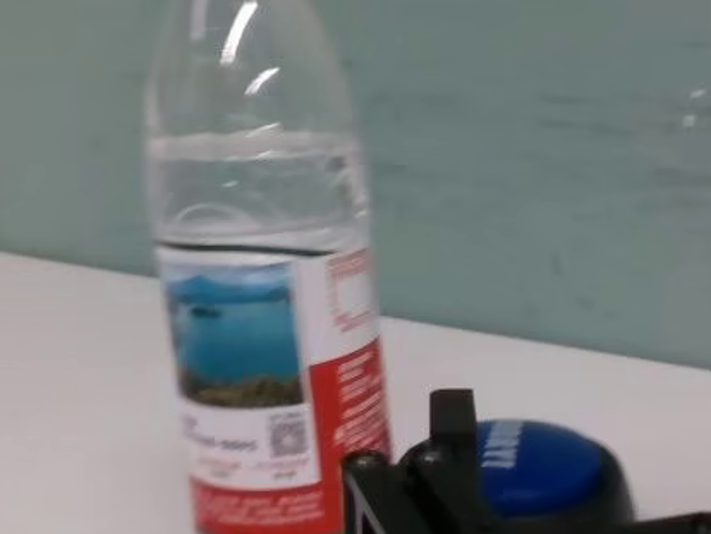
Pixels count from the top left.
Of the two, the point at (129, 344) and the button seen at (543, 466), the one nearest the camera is the button seen at (543, 466).
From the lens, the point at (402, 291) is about 655 mm away.
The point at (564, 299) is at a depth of 576 mm.
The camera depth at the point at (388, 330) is 636 mm.
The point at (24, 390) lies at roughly 577 mm from the camera.
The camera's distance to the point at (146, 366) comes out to 603 mm.
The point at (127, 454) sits 479 mm from the camera.
